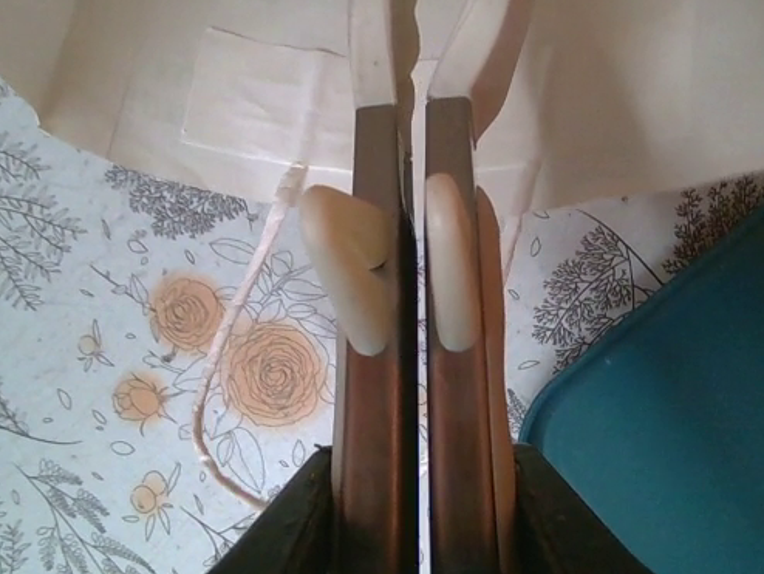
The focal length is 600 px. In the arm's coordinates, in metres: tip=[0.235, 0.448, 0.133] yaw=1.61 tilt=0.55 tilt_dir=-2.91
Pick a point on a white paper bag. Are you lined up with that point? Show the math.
White paper bag: at (169, 30)
Going straight down, the gripper lands at: (423, 476)
Offset right in the image ≈ -0.092 m
Offset up in the image ≈ 0.122 m
Image right, in the arm's axes = (cos(yaw), sin(yaw)) = (cos(1.61), sin(1.61)) = (-0.039, 0.999)
Image up, in the arm's axes = (-sin(yaw), cos(yaw)) = (-0.999, -0.039)
Move = offset right * image right + offset up * image up = -0.092 * (-0.039, 0.999) + 0.122 * (-0.999, -0.039) = (-0.118, -0.097) m
New position = tip + move = (0.235, 0.448) + (-0.118, -0.097) = (0.117, 0.351) m
Length of the move = sqrt((-0.118)^2 + (-0.097)^2) = 0.153 m
Lined up (within 0.02 m)? 0.153 >= 0.02, so no
